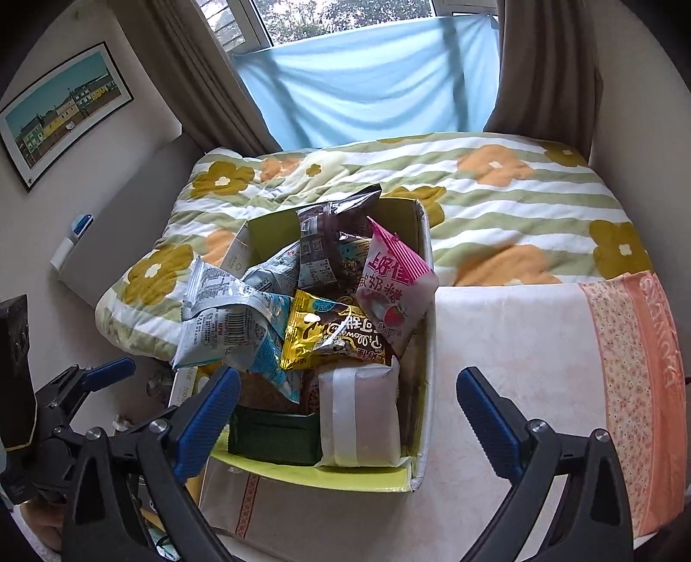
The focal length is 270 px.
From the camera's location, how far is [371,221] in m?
0.249

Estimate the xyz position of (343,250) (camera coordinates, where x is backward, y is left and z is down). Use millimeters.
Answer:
(-276, 3, -46)

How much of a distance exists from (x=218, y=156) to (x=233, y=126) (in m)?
0.215

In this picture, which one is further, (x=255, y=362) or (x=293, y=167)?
(x=293, y=167)

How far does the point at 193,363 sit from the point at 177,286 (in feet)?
2.335

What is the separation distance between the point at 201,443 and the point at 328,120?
1.535 m

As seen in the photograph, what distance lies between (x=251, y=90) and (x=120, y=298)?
123.7cm

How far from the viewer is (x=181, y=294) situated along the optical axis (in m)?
0.730

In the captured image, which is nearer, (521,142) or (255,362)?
(255,362)

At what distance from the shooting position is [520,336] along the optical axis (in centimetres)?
28.6

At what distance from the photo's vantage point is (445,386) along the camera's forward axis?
0.283 meters

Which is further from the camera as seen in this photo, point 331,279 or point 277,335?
point 331,279

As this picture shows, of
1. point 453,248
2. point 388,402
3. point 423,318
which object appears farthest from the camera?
point 453,248

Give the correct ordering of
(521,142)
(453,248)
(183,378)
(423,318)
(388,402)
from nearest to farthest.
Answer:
(388,402) → (423,318) → (183,378) → (453,248) → (521,142)

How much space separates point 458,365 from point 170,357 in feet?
2.591

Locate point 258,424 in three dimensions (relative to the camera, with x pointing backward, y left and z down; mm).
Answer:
(-209, 80, 118)

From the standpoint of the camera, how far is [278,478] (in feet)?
0.529

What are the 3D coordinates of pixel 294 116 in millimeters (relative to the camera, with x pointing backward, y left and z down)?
(-1225, 293, -998)

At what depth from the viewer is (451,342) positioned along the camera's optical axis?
0.311m

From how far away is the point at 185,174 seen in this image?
1.102 m

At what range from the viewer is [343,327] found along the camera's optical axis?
241 mm

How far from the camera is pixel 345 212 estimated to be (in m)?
0.286

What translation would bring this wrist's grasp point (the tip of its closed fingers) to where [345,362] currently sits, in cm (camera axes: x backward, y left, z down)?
(-9.6, 0.2, 2.3)

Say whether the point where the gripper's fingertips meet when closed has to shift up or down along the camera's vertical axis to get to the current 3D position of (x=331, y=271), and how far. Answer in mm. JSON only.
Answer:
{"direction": "up", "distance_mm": 61}

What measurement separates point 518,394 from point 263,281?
1.069 feet

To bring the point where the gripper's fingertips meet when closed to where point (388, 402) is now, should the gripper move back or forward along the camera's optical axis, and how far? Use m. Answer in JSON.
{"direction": "forward", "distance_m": 0.066}

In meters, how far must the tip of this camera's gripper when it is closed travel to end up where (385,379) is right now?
0.085
